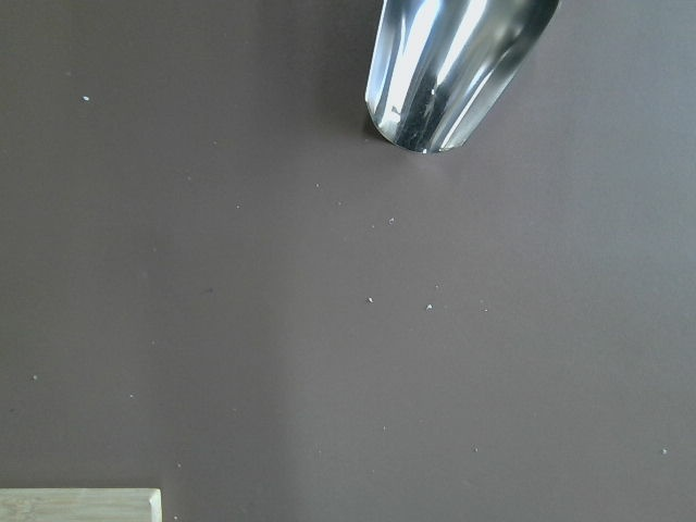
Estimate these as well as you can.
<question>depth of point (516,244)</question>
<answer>About 333 mm</answer>
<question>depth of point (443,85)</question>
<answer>About 307 mm</answer>
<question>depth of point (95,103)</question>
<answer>About 325 mm</answer>
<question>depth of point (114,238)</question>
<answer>About 330 mm</answer>
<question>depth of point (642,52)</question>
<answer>About 326 mm</answer>
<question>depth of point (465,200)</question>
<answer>About 331 mm</answer>
